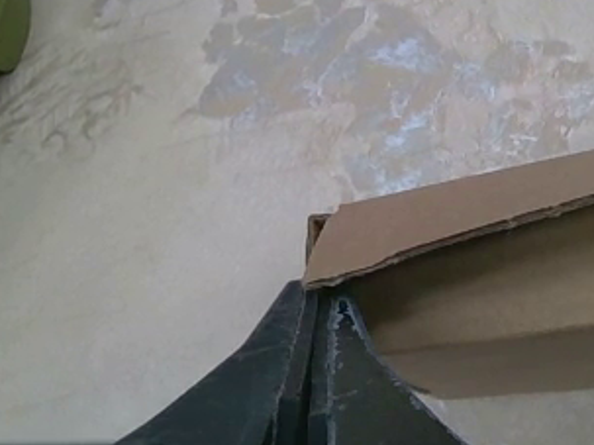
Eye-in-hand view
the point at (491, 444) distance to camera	26 centimeters.
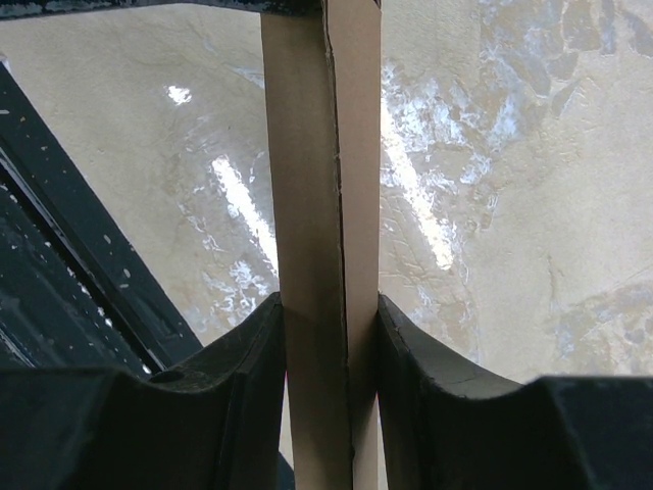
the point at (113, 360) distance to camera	27 centimeters.
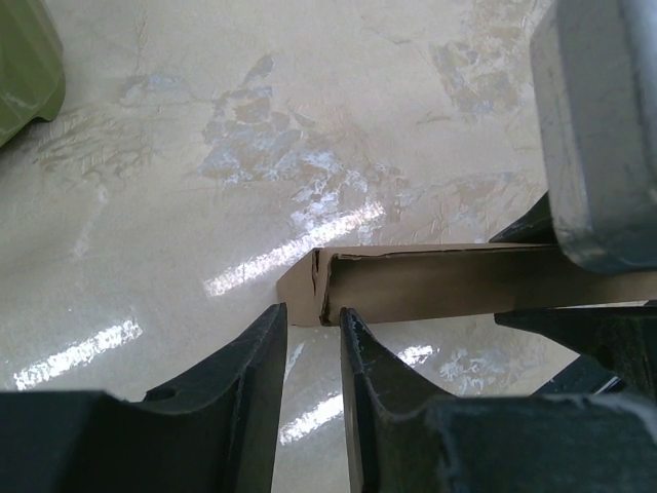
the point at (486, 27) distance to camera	39 centimeters.
